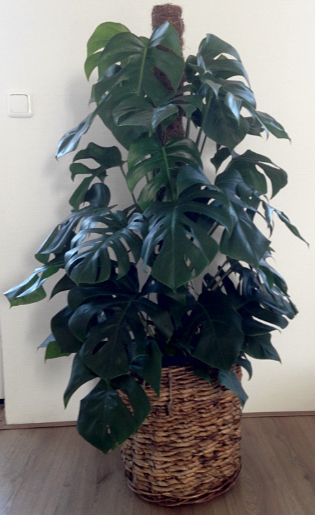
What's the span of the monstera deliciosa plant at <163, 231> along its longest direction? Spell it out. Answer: four feet
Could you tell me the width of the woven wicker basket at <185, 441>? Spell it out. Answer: one foot
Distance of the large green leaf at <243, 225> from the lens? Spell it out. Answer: six feet
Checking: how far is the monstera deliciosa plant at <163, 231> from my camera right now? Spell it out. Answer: six feet
